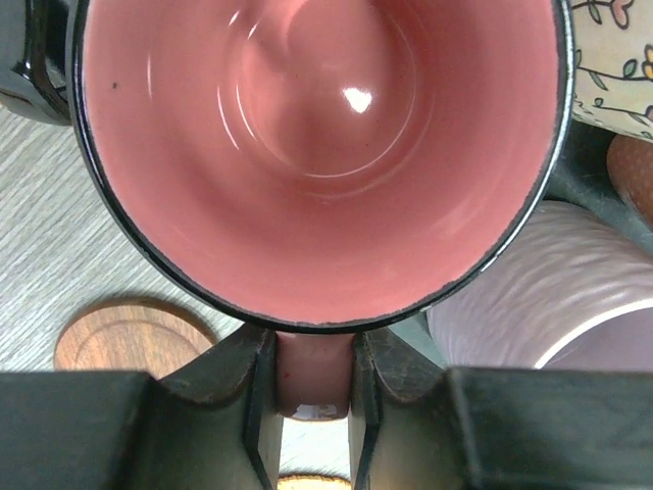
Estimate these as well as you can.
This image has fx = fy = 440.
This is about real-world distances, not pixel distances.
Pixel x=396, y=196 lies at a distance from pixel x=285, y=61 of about five centimetres.
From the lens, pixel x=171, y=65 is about ten centimetres away.
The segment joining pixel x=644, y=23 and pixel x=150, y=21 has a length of ten centimetres.
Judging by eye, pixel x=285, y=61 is twelve centimetres from the camera.
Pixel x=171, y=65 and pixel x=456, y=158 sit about seven centimetres from each other.
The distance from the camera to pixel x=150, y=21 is nine centimetres.
